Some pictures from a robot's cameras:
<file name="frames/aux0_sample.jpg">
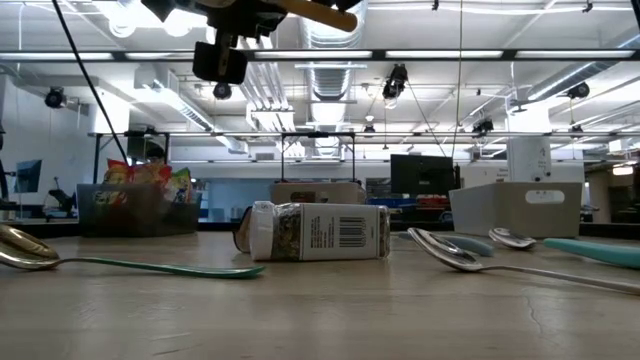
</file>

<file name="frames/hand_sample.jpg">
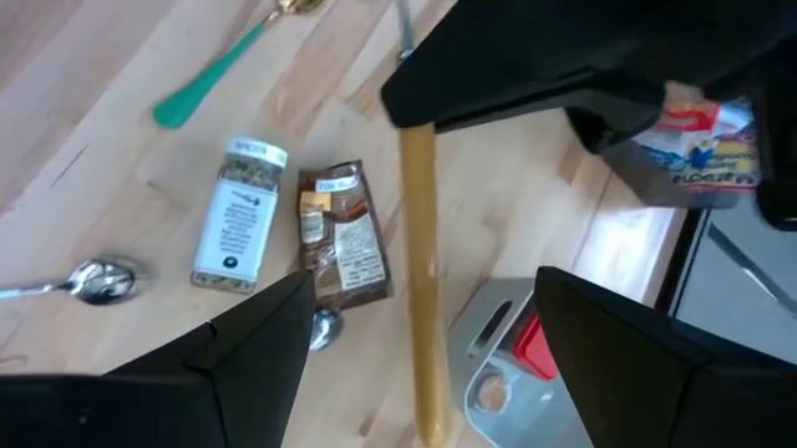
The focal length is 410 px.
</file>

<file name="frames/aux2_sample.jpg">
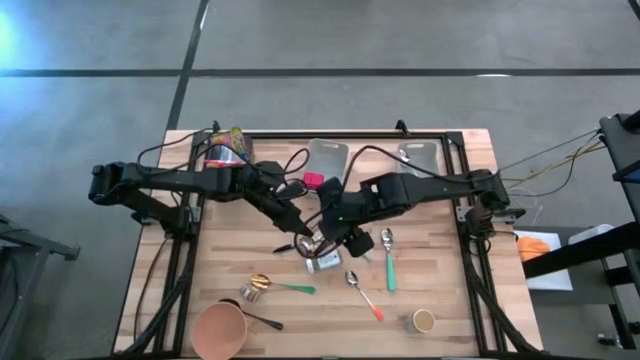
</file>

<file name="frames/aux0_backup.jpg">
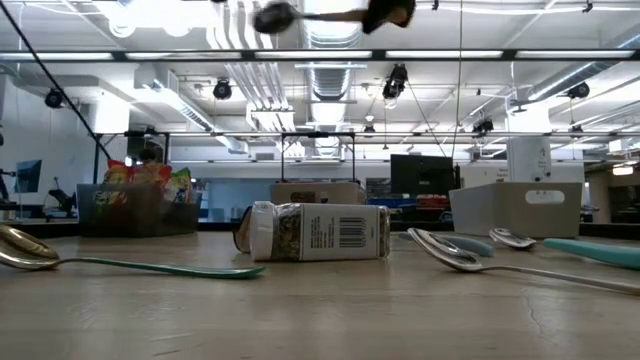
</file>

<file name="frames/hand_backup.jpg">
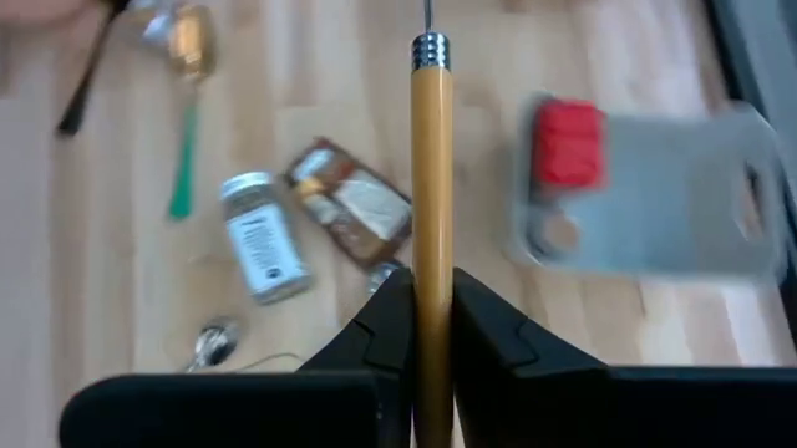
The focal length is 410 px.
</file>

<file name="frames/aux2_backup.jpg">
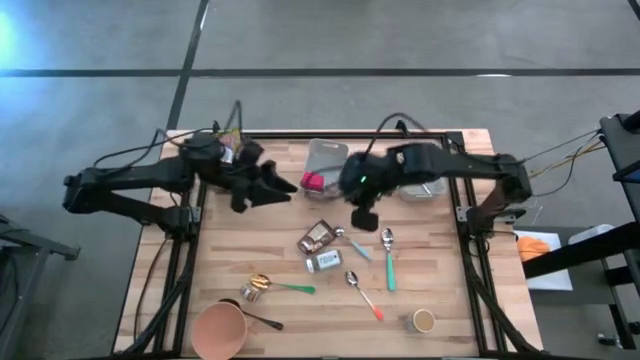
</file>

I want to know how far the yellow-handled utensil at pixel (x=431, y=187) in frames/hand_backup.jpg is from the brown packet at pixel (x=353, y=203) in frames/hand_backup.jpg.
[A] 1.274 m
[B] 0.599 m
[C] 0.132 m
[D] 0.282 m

D

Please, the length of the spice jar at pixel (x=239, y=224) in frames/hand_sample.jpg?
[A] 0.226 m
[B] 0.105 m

B

